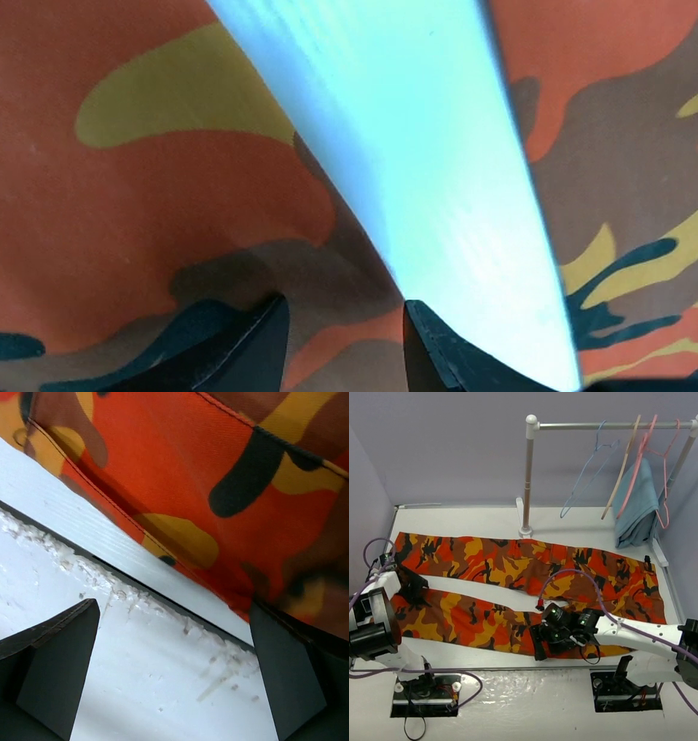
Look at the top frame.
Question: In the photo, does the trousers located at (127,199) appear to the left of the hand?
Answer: Yes.

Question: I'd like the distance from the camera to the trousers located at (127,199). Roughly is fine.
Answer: 0.12 m.

